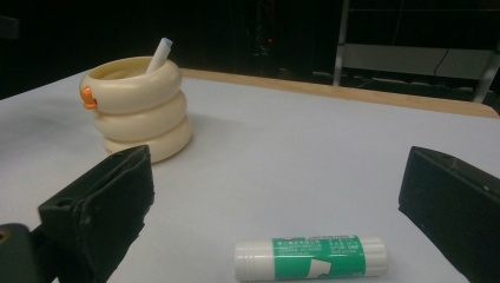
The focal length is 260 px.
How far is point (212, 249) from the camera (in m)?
0.196
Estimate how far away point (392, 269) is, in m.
0.174
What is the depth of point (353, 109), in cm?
37.0
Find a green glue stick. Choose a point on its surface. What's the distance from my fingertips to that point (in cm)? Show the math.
Where the fingertips would meet: pixel (269, 156), depth ~ 11.2 cm
Green glue stick: pixel (328, 256), depth ~ 16.1 cm
Ahead = object depth - fingertip depth = 16.1 - 11.2 = 4.9 cm
Right of the fingertips ~ 4.1 cm
Down from the fingertips ~ 6.6 cm
Straight-line distance = sqrt(ahead**2 + right**2 + down**2) = sqrt(4.9**2 + 4.1**2 + 6.6**2) = 9.2 cm
